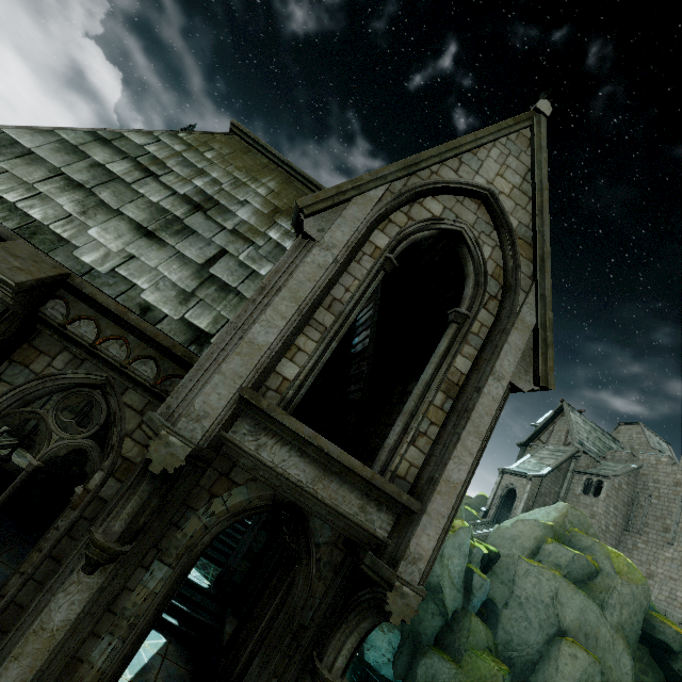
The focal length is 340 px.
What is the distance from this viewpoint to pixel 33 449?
64.7 ft

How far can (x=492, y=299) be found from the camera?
648cm

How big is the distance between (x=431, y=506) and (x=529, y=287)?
4397mm

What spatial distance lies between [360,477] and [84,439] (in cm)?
448

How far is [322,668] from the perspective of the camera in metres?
4.95

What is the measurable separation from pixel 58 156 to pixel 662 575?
40166 mm

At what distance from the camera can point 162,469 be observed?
433cm

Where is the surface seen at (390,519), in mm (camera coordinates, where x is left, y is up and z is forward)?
(-747, -2691, 5141)

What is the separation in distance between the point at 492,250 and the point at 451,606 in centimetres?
2003

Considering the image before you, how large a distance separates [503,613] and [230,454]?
23.6 meters

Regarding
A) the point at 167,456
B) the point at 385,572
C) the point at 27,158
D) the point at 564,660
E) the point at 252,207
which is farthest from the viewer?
the point at 564,660

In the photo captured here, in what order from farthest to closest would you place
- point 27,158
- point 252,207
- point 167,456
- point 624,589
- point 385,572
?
point 624,589 → point 252,207 → point 27,158 → point 385,572 → point 167,456

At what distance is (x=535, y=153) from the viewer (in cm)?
717

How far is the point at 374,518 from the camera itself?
5.09 m

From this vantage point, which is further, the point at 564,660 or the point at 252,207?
the point at 564,660

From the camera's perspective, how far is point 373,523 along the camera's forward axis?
5.07m

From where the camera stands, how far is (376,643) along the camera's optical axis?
18.0 metres

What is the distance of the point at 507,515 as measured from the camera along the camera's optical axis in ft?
117

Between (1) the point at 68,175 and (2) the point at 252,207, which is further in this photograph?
(2) the point at 252,207

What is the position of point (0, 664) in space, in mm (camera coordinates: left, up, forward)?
(4395, -4175, 4402)

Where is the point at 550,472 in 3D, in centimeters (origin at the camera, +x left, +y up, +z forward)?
(-2034, -1278, 3312)

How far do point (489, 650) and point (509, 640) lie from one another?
1.70 metres

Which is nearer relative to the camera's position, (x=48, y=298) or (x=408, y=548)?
(x=408, y=548)
